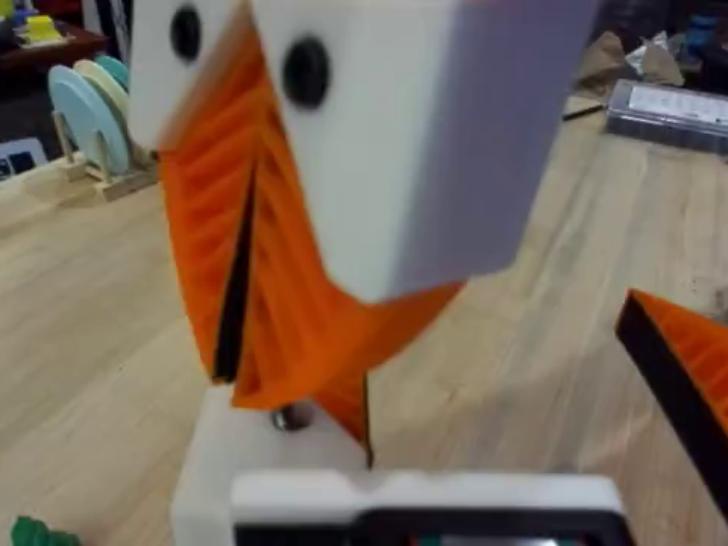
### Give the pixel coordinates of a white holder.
[325, 495]

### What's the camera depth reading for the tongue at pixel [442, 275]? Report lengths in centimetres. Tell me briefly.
I can't find the tongue in this picture.

